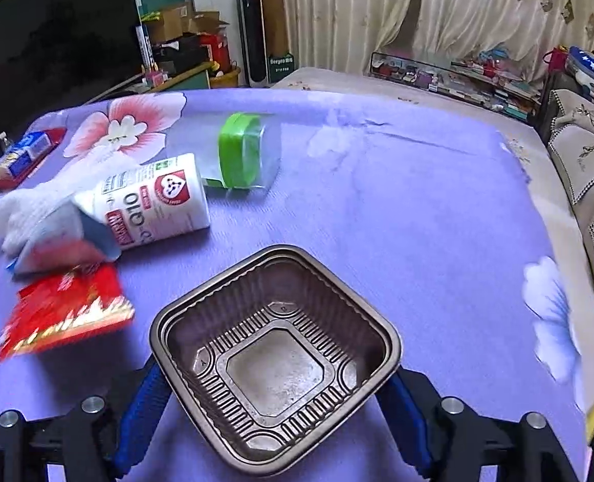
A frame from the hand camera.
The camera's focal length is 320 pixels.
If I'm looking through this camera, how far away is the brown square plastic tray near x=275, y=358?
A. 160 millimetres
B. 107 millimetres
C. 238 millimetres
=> B
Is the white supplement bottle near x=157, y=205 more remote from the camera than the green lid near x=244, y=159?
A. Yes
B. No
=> B
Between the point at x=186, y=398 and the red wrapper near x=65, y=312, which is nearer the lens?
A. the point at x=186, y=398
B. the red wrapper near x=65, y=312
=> A
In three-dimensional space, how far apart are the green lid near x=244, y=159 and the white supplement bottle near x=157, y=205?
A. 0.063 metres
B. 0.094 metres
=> A
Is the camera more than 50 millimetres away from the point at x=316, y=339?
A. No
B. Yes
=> B
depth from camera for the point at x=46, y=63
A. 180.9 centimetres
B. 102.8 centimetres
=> B
